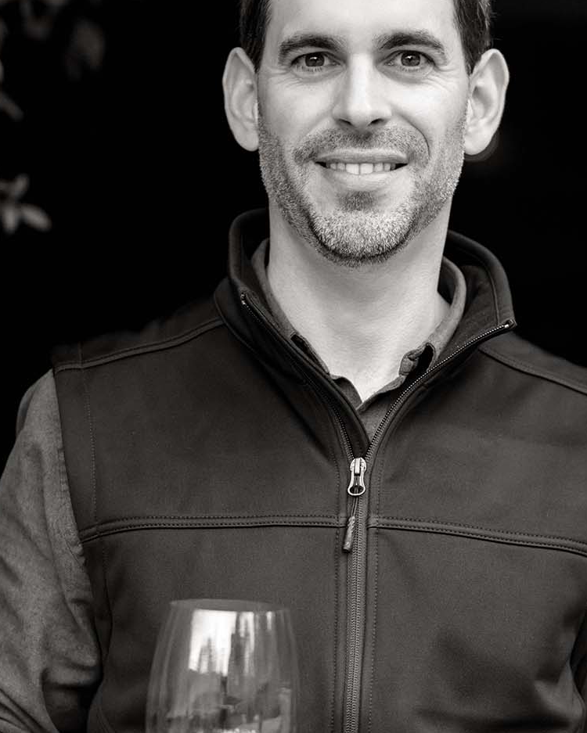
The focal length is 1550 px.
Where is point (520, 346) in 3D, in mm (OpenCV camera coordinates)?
(307, -28, 2094)

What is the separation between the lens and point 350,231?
193 centimetres

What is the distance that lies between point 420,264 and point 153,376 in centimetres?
38

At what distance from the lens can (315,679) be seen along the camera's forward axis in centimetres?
176

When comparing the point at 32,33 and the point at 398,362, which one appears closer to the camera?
the point at 398,362

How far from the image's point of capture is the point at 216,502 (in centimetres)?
187

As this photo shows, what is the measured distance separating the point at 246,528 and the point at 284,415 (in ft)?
0.52

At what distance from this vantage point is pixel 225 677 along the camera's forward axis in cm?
131

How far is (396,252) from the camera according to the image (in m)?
1.95

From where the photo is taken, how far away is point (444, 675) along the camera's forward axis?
1789mm

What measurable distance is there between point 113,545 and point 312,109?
595 millimetres

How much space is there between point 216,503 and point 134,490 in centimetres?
10

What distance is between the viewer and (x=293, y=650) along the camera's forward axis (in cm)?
136

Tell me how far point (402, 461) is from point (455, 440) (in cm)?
9

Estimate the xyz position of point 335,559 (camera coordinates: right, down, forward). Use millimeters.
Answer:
(49, 225, 1798)

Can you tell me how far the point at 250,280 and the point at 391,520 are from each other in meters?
0.40

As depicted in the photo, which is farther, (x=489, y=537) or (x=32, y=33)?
(x=32, y=33)

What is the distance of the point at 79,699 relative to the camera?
1954 mm

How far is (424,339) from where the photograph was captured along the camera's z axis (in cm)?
206

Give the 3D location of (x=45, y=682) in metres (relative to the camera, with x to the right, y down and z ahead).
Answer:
(-0.31, 0.39, 1.90)

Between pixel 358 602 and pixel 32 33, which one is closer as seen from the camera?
pixel 358 602
